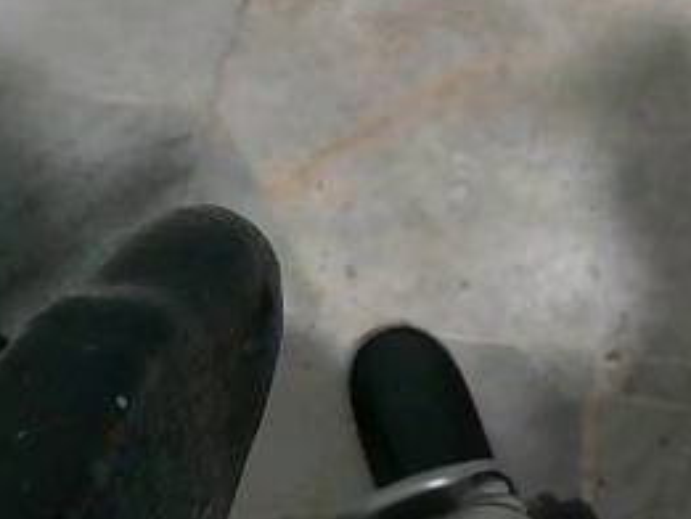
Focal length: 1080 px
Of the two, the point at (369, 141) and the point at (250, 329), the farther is the point at (369, 141).
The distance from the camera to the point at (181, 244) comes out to 93 millimeters.
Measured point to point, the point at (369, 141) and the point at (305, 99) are 46 millimeters apart.
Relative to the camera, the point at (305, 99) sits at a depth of 655 millimeters.
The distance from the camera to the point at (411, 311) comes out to 651 millimeters.
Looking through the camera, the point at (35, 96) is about 665 millimeters away.
